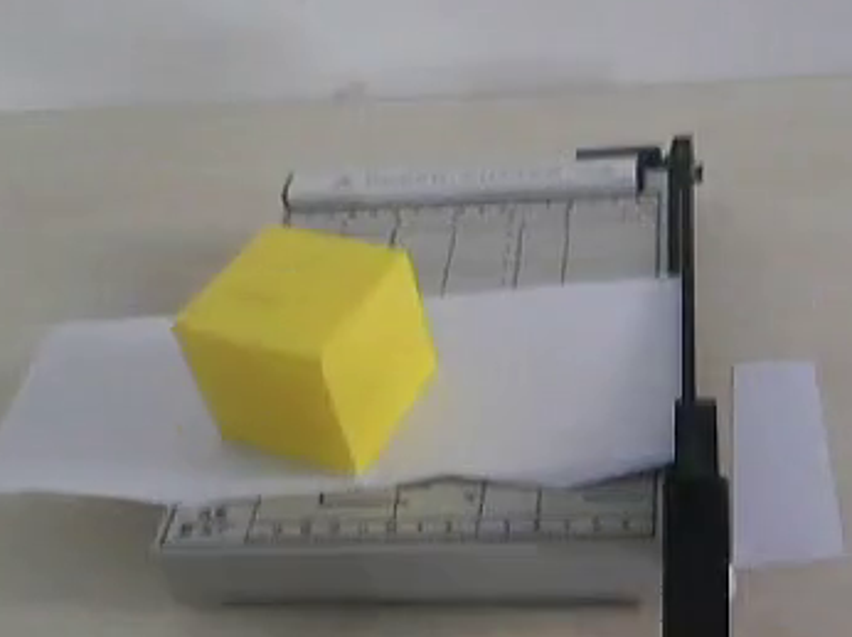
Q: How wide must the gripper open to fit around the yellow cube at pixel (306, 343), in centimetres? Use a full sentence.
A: The breadth of the yellow cube at pixel (306, 343) is about 9.7 centimetres.
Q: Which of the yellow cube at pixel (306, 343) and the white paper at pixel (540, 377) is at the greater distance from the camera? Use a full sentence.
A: Between the white paper at pixel (540, 377) and the yellow cube at pixel (306, 343), the one that lies farther from the camera is the white paper.
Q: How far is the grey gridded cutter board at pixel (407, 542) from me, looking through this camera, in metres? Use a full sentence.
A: The grey gridded cutter board at pixel (407, 542) sits 0.411 metres from the camera.
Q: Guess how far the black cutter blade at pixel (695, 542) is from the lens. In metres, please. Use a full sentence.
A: The estimated depth of the black cutter blade at pixel (695, 542) from the camera is 0.357 metres.
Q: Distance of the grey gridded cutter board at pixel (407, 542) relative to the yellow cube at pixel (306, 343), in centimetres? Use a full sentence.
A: In the real scene, the yellow cube at pixel (306, 343) and the grey gridded cutter board at pixel (407, 542) are separated by 7.5 centimetres, point to point.
